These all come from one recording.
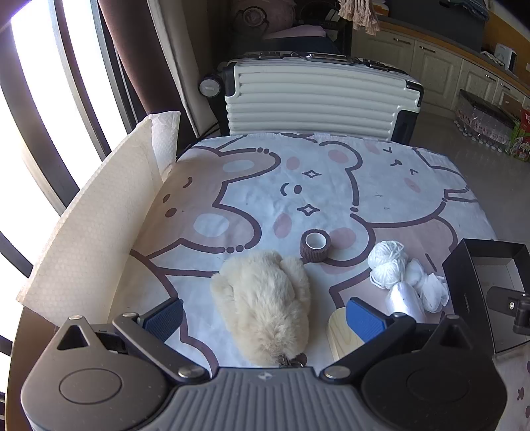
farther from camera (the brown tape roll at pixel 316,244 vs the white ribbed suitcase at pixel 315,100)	the white ribbed suitcase
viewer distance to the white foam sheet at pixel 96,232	0.295 meters
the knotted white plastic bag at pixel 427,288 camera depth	0.275 meters
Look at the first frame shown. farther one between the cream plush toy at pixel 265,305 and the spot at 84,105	the spot at 84,105
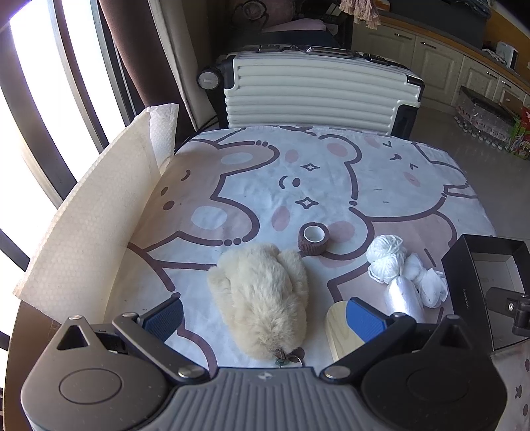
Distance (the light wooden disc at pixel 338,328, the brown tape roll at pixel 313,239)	0.134 meters
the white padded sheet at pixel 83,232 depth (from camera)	0.271 meters
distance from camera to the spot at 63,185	0.318 meters
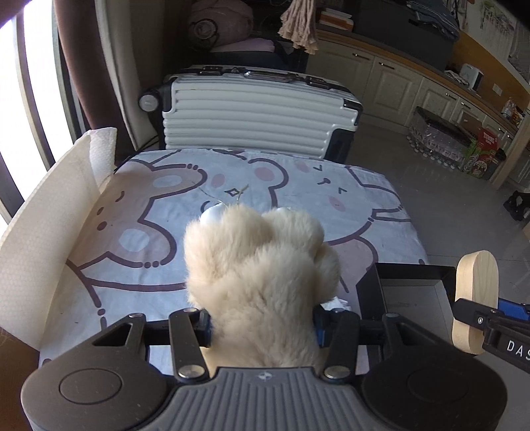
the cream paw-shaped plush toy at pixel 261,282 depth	0.105 meters
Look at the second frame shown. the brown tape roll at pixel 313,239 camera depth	0.352 meters
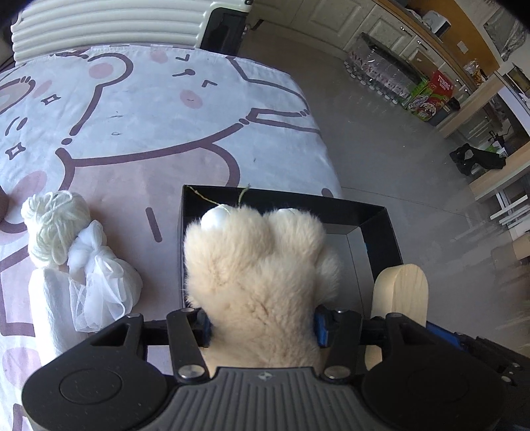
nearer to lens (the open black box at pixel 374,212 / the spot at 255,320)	the spot at 255,320
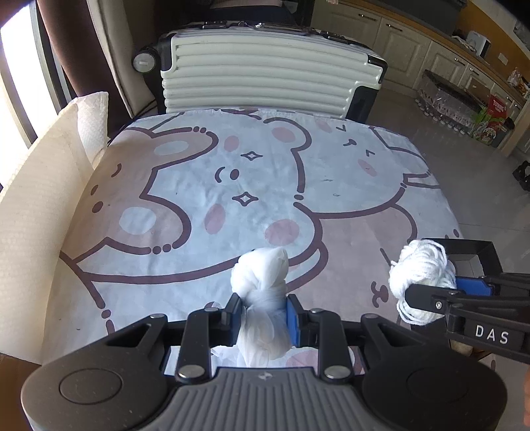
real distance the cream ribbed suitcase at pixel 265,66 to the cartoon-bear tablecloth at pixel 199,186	0.289 meters
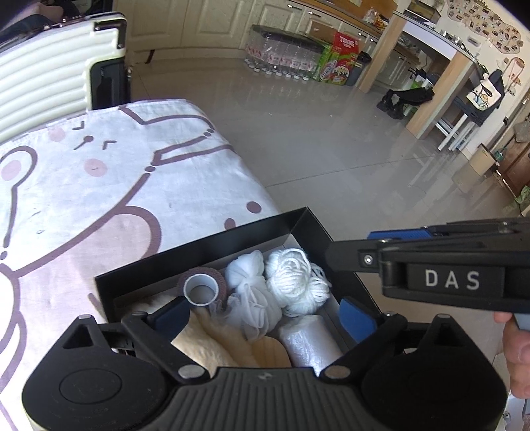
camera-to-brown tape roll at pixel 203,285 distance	0.212 meters
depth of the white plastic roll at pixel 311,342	0.197 meters
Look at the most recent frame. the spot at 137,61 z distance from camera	0.870 meters
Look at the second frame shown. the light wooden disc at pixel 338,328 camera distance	0.275 meters
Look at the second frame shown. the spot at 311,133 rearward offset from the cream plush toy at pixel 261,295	0.292 meters
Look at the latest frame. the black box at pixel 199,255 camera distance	0.203 meters
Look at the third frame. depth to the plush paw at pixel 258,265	0.108 meters
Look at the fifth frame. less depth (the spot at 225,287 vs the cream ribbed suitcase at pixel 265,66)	the spot at 225,287
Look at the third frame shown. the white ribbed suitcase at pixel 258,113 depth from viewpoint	0.526 meters
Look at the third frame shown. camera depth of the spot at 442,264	0.700 meters
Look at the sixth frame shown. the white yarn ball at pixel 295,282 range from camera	0.212 meters
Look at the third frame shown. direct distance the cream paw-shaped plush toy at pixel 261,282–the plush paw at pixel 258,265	0.008 meters
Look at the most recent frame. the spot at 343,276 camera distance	0.225 meters
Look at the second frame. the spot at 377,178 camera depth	0.449 meters
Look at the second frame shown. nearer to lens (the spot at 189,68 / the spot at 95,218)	the spot at 95,218
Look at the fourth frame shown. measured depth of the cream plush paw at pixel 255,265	0.110 meters
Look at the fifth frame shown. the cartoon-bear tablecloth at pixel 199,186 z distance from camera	0.373 meters
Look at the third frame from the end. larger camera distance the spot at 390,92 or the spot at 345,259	the spot at 390,92
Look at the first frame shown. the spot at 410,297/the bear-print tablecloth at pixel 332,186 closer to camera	the spot at 410,297
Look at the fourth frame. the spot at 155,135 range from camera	0.248 meters
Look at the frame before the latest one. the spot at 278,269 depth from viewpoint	0.148 meters
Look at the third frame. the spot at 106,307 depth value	0.322 meters
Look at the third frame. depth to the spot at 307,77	0.561 meters
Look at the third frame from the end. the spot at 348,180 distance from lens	0.631 meters
